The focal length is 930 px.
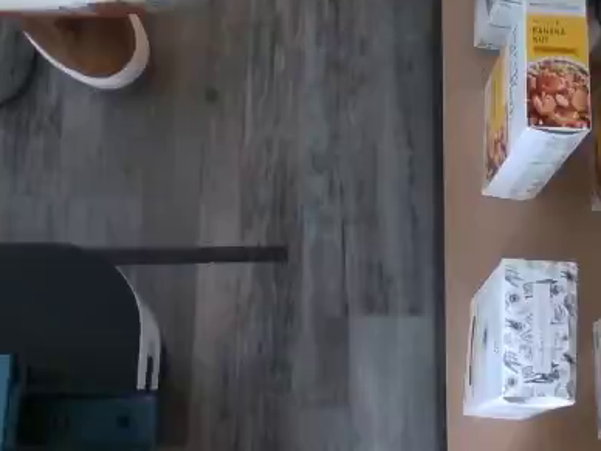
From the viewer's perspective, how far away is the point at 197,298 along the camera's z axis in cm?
126.9

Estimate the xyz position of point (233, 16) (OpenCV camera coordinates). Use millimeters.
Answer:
(-99, -309, 1389)

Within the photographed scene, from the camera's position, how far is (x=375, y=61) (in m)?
1.356

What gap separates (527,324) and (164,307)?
1.960 feet

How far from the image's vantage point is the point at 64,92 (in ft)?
4.498

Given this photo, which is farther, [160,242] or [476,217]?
[160,242]

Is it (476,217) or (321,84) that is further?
(321,84)

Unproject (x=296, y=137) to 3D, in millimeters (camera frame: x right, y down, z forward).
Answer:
(-6, -126, 1333)

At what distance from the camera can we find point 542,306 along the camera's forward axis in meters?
0.822

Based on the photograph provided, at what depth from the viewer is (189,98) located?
4.454ft

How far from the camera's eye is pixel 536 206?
102.6cm

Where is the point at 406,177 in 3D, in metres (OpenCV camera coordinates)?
(0.150, -0.068, 1.307)

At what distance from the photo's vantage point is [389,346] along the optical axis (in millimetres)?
1234

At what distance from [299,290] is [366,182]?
183mm

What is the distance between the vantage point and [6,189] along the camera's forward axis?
1334mm

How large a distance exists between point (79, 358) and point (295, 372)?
34.5 cm

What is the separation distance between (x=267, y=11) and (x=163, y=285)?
0.434m

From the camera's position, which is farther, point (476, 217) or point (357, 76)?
point (357, 76)

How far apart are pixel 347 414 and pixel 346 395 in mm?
24

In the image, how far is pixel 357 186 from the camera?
1307mm

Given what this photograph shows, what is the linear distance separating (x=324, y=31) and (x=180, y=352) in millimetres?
507
